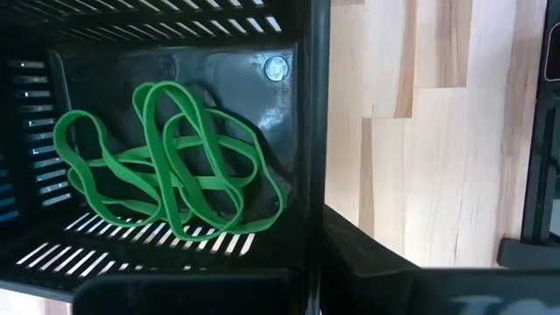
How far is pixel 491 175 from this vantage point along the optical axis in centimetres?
25.1

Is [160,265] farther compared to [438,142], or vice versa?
[438,142]

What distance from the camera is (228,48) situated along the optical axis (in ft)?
0.719

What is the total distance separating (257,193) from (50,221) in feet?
0.586

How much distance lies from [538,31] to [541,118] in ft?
0.234

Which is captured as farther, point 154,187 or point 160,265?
point 154,187

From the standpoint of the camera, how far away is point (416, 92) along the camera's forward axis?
0.250m

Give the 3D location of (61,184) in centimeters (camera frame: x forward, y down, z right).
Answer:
(25.2, 2.2, -19.8)

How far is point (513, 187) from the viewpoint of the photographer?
249 millimetres

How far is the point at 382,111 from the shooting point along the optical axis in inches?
10.13

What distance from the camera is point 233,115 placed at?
23.1cm

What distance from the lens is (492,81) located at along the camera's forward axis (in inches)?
9.43

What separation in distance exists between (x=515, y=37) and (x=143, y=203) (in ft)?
1.141

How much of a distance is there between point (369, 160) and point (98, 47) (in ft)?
0.834

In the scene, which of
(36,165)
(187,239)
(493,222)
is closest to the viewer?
(187,239)

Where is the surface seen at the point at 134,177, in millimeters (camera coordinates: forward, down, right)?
(239, 14, -125)

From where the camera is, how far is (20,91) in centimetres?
22.2
